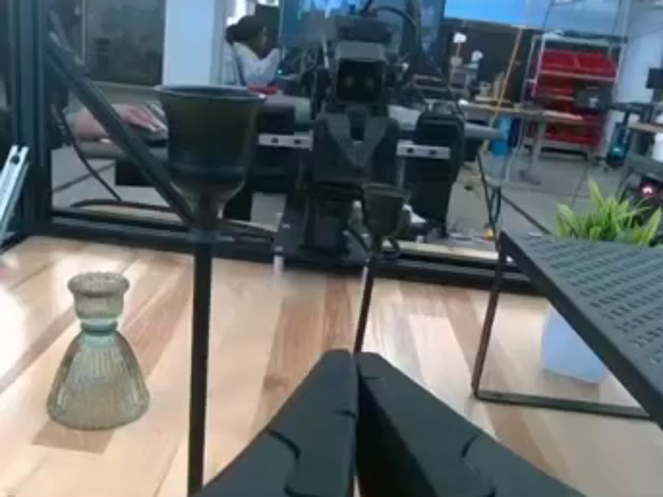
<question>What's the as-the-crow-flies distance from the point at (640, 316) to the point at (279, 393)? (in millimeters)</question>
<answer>256</answer>
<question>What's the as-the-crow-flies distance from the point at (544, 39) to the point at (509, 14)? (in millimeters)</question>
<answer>283</answer>
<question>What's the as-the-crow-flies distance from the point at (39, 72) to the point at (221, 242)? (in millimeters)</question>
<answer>277</answer>
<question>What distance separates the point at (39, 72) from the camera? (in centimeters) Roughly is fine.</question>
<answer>69</answer>
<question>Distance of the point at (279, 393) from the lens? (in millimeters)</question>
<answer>474</answer>
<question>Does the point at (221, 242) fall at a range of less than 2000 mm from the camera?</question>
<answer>yes</answer>
